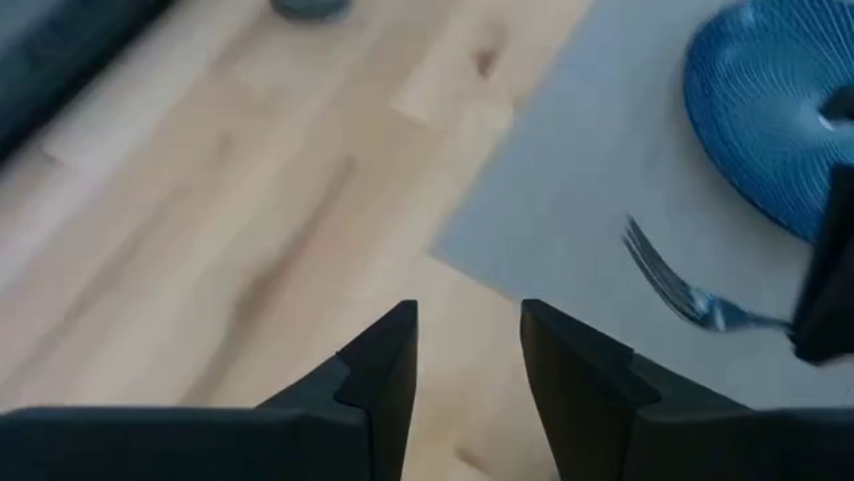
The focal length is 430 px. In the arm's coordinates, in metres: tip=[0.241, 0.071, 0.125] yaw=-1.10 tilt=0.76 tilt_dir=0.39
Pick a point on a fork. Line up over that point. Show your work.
Fork: pixel (674, 290)
Spot straight below the gripper: (433, 380)
Error right in the picture ≈ 0.145 m
Error up in the picture ≈ 0.052 m
Picture right, in the arm's axes = (cos(yaw), sin(yaw)) = (cos(-1.10), sin(-1.10)) = (0.454, -0.891)
Picture up, in the arm's axes = (-sin(yaw), cos(yaw)) = (0.891, 0.454)
Move = error right · picture right + error up · picture up = 0.145 · (0.454, -0.891) + 0.052 · (0.891, 0.454) = (0.112, -0.106) m
Goal = tip + move = (0.241, 0.071) + (0.112, -0.106) = (0.353, -0.035) m
Distance to move = √(0.112² + (-0.106)²) = 0.154 m
Lined up to begin with (within 0.02 m)? 0.154 ≥ 0.02, so no
